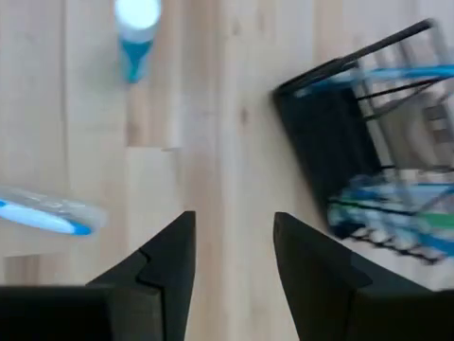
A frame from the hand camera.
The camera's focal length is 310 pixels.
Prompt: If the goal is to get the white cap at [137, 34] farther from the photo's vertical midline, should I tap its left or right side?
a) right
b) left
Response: a) right

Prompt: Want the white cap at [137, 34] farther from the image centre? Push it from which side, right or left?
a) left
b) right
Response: b) right

